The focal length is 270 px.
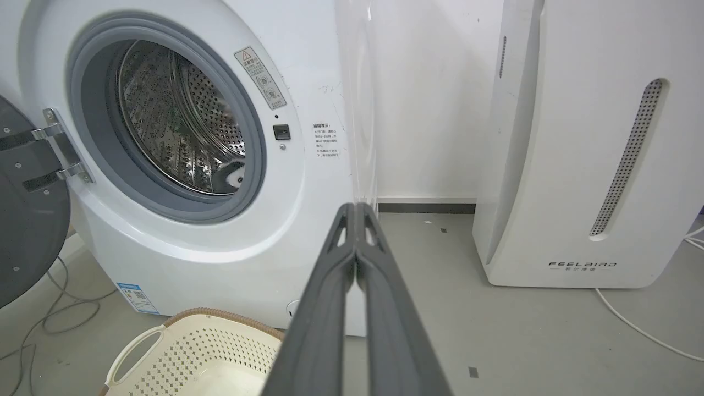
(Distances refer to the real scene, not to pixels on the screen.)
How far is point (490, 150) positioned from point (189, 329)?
0.764 m

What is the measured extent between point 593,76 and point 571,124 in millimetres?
76

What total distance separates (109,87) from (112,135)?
0.281 feet

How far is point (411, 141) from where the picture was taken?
2.847 ft

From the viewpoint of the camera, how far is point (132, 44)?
1.448 ft

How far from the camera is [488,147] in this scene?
65.0 centimetres

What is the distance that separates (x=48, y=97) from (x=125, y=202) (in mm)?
210

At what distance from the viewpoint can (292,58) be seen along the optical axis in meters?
0.318

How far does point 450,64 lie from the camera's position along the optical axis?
739 millimetres

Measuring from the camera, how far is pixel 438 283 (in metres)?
0.723

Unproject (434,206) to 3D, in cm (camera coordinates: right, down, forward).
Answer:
(30.6, 4.0, 96.8)

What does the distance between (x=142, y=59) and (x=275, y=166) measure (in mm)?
344

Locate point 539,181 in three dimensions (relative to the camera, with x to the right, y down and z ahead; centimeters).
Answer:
(35.6, -2.7, 49.9)

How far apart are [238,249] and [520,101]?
589mm

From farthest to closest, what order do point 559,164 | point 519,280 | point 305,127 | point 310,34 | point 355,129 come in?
point 519,280, point 559,164, point 355,129, point 305,127, point 310,34

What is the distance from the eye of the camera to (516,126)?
499mm

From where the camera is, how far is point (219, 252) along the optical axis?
1.756 ft

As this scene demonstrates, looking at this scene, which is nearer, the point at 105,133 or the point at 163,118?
the point at 105,133

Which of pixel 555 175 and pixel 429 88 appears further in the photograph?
pixel 429 88

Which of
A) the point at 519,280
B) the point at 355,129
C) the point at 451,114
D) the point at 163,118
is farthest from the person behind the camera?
the point at 451,114

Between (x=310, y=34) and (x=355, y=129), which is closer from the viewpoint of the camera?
(x=310, y=34)

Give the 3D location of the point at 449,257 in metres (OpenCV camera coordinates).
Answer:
(0.296, 0.183, 0.799)

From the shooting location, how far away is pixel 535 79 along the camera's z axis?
44.8 cm
